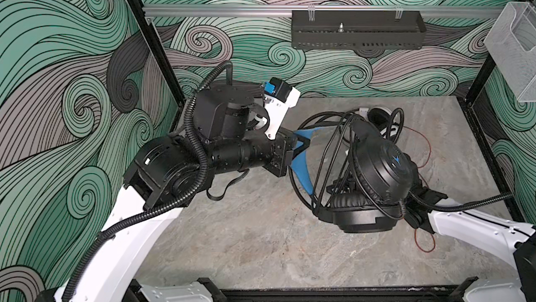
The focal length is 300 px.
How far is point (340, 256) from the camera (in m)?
0.850
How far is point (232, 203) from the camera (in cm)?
95.2
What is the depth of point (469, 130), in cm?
115.9
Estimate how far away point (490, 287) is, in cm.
57.9
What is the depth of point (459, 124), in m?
1.179
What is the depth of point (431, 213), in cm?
60.5
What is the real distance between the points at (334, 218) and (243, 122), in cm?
18.9
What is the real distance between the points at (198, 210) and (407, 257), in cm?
63.0
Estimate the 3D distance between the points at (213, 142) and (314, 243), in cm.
59.6
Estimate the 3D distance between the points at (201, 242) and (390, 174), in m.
0.687
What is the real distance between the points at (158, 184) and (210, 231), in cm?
60.7
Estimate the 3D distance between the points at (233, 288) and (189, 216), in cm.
25.7
